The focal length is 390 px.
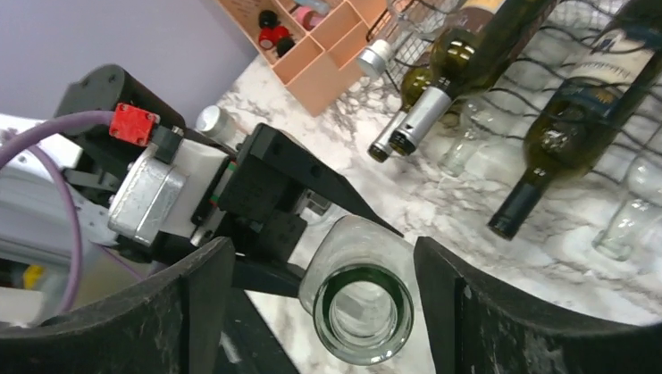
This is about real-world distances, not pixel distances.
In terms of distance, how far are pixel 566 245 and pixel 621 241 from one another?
2.44 inches

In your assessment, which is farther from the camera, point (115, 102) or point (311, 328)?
point (311, 328)

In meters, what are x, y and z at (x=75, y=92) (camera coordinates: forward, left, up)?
(0.270, 0.176, 0.065)

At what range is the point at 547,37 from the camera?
512 millimetres

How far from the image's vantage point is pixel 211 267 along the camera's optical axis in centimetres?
12.1

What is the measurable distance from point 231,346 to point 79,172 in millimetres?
339

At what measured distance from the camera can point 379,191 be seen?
545 mm

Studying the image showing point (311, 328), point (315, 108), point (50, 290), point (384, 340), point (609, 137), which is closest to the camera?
point (384, 340)

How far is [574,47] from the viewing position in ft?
1.600

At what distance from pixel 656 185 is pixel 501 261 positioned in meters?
0.169

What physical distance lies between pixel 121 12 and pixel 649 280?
85.7 centimetres

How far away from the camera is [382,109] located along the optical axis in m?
0.604

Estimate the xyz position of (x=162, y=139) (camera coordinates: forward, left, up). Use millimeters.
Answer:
(198, 85, 24)

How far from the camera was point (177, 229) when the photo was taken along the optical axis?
230mm

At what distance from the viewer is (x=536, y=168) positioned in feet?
1.280

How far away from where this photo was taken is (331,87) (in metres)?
0.643

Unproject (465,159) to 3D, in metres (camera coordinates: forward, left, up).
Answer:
(0.463, -0.161, 0.033)

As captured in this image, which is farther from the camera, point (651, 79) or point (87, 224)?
point (87, 224)

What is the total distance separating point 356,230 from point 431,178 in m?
0.323

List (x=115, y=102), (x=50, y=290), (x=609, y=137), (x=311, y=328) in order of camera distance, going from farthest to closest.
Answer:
(x=50, y=290), (x=311, y=328), (x=609, y=137), (x=115, y=102)

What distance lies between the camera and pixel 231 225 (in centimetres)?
26.8

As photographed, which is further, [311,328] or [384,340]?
[311,328]

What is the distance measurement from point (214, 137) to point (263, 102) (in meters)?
0.378
